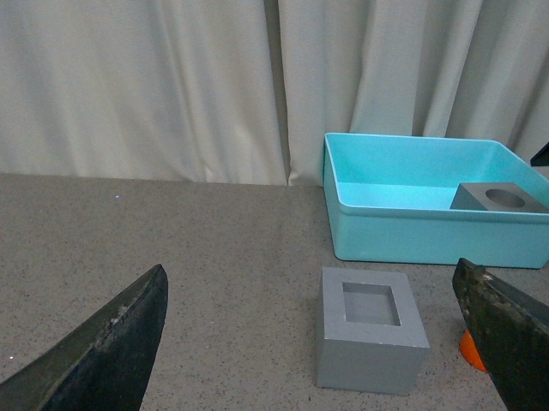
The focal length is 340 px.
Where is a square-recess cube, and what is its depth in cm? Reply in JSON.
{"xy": [372, 344], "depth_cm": 29.3}
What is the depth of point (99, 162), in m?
0.659
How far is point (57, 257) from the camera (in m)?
0.481
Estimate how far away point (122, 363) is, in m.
0.074
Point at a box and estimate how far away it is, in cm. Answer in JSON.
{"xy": [391, 184], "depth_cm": 67.2}
